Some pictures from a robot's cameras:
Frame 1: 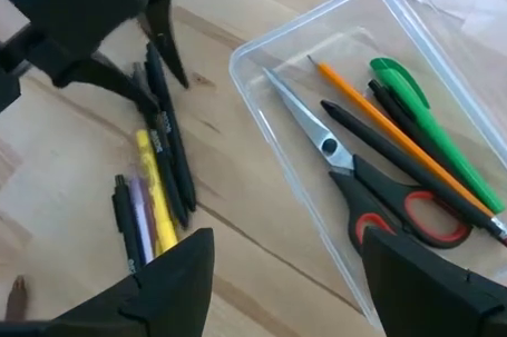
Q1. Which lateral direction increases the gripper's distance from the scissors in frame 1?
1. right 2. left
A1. 2

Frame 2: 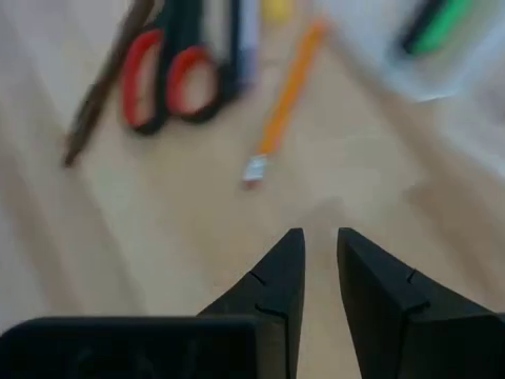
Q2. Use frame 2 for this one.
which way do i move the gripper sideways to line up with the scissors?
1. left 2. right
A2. 1

